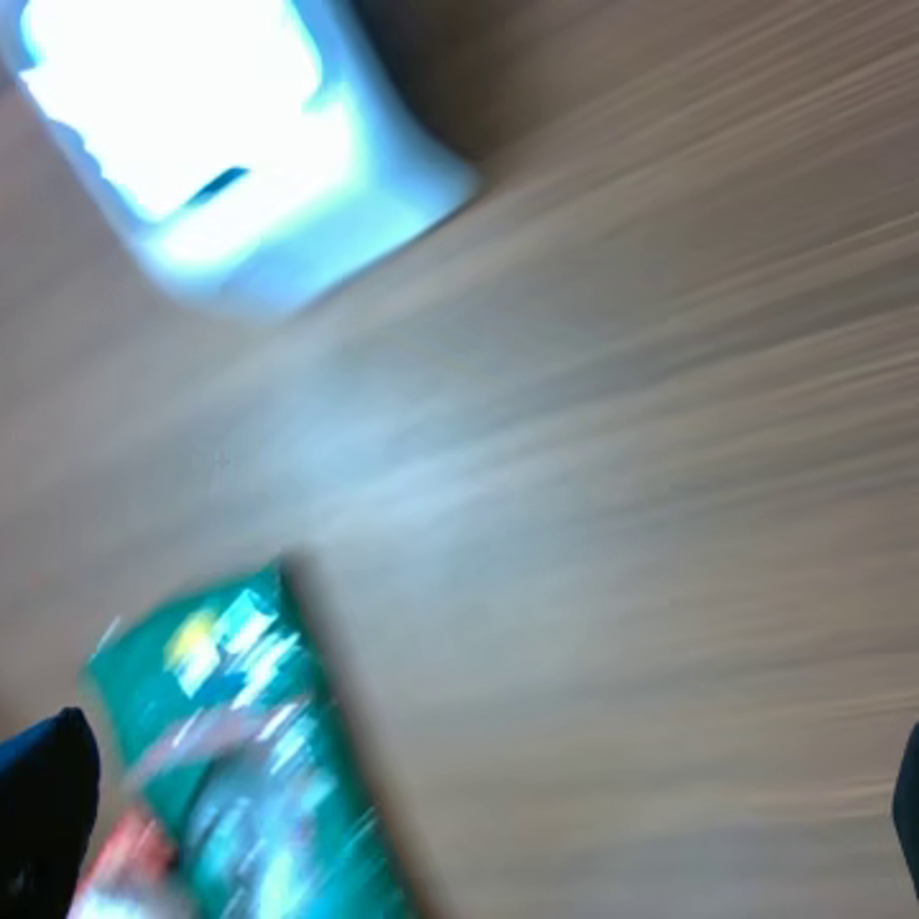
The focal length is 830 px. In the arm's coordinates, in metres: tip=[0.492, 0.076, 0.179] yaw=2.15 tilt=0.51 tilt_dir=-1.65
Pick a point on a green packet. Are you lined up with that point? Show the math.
Green packet: pixel (213, 680)
Spot straight below the gripper: (739, 503)
Gap right in the image ~ -0.218 m
Gap up in the image ~ -0.094 m
Image right, in the arm's axes = (cos(yaw), sin(yaw)) = (cos(2.15), sin(2.15)) = (-0.547, 0.837)
Image up, in the arm's axes = (-sin(yaw), cos(yaw)) = (-0.837, -0.547)
Move = gap right * image right + gap up * image up = -0.218 * (-0.547, 0.837) + (-0.094) * (-0.837, -0.547) = (0.198, -0.131) m
New position = tip + move = (0.492, 0.076) + (0.198, -0.131) = (0.690, -0.055) m
Length of the move = sqrt(0.198**2 + (-0.131)**2) = 0.237 m
Lined up (within 0.02 m)? 0.237 >= 0.02, so no
